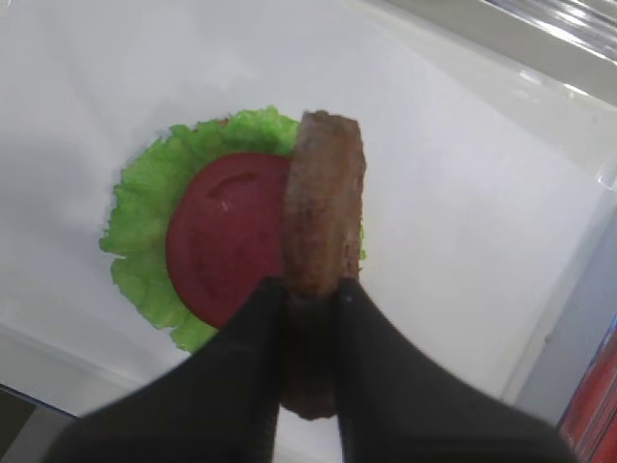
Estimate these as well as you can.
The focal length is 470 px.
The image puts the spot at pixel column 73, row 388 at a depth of 24.5 cm.
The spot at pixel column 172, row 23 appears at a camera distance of 23.1 cm.
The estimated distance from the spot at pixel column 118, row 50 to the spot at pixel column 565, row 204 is 23.4 cm.
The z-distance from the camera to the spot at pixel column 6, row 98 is 23.5 cm.
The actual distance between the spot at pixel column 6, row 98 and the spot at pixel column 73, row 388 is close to 15.0 cm.
